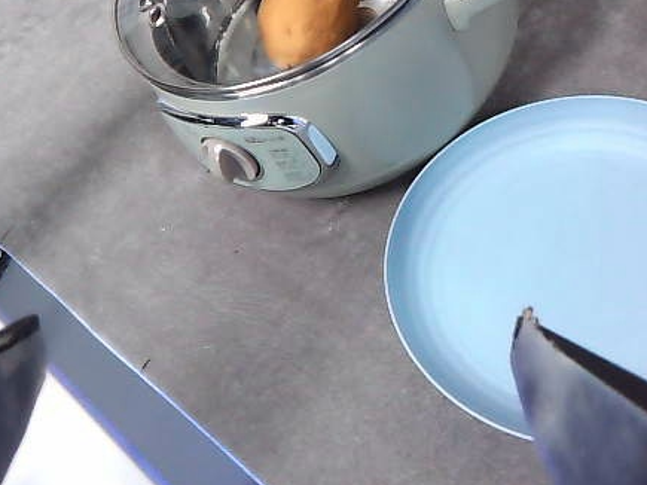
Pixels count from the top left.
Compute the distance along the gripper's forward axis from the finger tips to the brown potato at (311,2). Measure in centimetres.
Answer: 32.7 centimetres.
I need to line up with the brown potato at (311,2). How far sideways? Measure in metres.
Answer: Right 0.020 metres.
